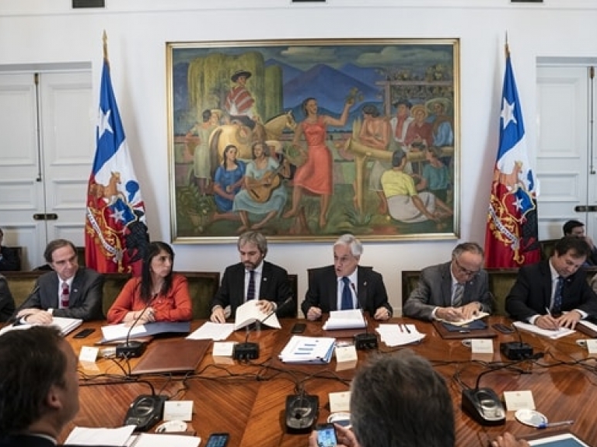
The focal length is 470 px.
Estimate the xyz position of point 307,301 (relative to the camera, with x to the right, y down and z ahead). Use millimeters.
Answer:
(61, 526, 3177)

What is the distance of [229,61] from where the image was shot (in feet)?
14.2

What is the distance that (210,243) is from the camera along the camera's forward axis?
4.43m

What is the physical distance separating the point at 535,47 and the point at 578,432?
4013mm

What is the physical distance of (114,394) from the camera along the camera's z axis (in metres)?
1.68

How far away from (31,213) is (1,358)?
4371mm

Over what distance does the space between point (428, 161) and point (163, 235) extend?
102 inches

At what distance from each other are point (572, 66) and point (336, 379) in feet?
14.5

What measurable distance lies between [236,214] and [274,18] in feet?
6.00

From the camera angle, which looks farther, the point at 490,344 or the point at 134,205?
the point at 134,205

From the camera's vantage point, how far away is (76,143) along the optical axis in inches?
190

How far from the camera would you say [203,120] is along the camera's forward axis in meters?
4.36

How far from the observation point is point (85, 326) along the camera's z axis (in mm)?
2656

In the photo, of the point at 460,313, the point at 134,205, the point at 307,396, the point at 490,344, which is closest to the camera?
the point at 307,396

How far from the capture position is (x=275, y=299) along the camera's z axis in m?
3.29

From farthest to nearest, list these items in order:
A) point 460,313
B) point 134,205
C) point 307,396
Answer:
point 134,205
point 460,313
point 307,396

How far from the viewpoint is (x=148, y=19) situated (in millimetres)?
4355

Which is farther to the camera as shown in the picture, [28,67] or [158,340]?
[28,67]

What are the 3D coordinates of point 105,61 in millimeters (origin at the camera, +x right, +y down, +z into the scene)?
(-1723, -1448, 4266)

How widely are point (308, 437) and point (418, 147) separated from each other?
3424 millimetres

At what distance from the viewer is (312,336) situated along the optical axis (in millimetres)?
2310

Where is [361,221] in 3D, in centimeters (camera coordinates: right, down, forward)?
(58, -2, 438)

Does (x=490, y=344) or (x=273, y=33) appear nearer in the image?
(x=490, y=344)
